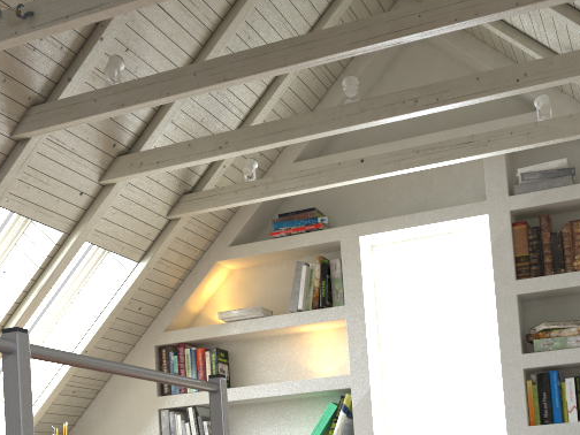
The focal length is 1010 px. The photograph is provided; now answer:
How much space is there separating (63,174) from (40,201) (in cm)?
14

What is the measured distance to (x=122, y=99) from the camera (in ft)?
11.5

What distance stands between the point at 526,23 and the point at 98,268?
7.03 ft

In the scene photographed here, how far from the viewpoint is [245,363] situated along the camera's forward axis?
522cm

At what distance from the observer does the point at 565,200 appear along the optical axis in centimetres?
466

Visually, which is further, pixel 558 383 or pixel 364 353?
pixel 364 353

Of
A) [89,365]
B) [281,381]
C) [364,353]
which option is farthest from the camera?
[281,381]

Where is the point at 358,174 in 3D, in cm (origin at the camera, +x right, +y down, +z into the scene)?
(29, -17, 445)

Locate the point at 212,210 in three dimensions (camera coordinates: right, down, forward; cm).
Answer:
(-35, -3, 469)

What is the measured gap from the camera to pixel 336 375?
5037 mm

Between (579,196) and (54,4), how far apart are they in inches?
103

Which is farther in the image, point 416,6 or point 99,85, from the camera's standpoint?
point 99,85

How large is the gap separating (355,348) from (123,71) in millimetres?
1729

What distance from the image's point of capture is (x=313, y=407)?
198 inches

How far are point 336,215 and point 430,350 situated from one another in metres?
0.83

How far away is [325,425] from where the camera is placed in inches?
190

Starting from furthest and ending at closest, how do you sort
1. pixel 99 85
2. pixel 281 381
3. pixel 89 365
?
pixel 281 381
pixel 99 85
pixel 89 365

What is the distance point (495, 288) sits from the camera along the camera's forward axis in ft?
15.3

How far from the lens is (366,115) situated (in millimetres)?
3843

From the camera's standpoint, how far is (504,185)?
4770 millimetres

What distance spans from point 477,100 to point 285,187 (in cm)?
109

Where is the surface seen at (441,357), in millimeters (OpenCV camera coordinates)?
(749, 686, 5044)
